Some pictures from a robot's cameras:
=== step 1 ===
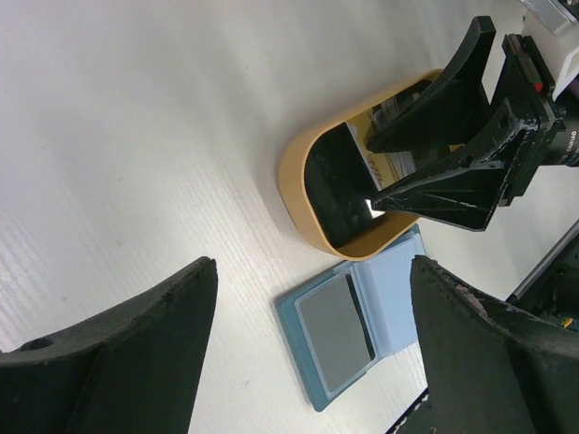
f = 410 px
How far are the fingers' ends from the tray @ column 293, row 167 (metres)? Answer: 0.141
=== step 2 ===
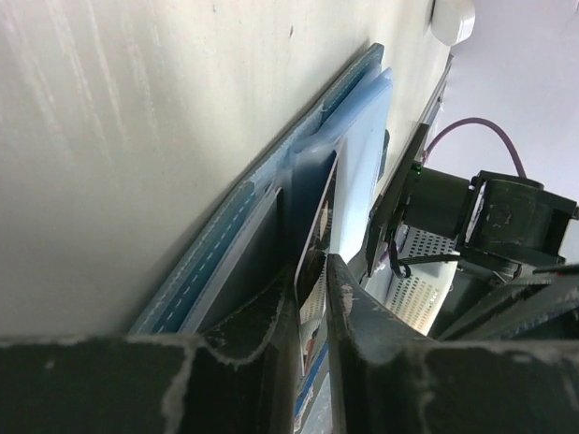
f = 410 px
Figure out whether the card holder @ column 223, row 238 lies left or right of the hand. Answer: left
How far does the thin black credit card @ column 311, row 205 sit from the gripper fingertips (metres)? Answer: 0.032
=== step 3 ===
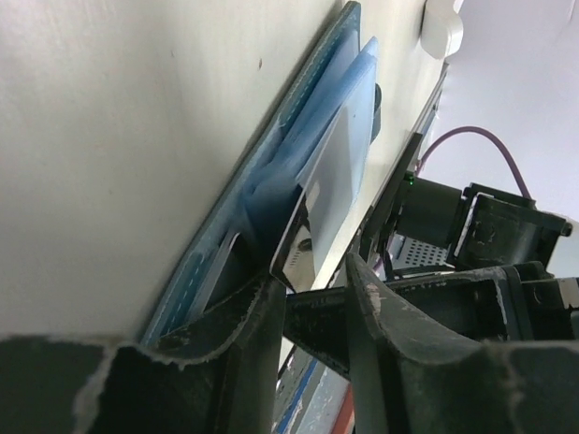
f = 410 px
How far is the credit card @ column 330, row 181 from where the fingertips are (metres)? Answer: 0.031
